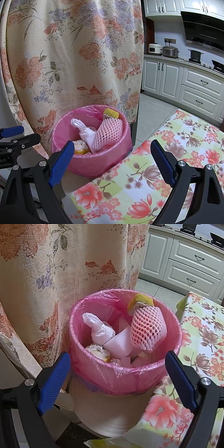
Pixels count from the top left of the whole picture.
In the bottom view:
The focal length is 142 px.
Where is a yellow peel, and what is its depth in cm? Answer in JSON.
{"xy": [141, 299], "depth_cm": 33.5}
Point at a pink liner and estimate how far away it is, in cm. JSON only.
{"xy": [95, 372], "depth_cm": 20.6}
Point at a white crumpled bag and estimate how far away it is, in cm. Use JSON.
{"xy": [99, 329], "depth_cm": 35.2}
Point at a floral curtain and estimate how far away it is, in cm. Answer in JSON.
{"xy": [45, 245], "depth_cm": 15.9}
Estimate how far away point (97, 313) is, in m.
0.36
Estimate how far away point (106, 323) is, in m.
0.41
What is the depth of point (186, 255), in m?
1.45
